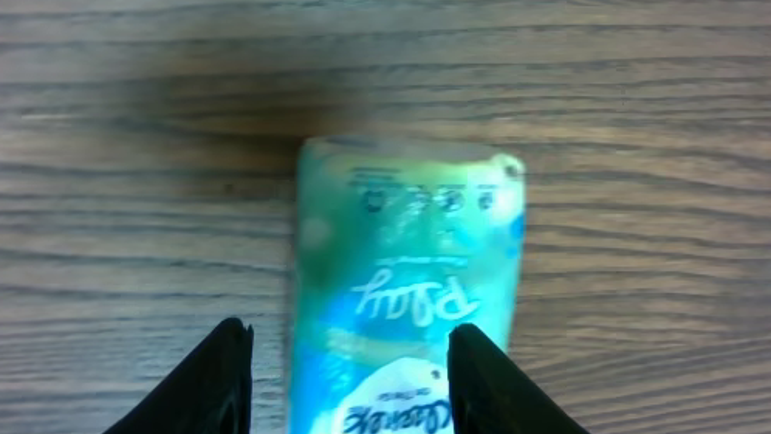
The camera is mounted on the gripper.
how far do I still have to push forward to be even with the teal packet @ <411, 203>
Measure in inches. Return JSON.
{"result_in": 0.8}
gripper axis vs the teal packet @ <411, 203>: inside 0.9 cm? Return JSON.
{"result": false}
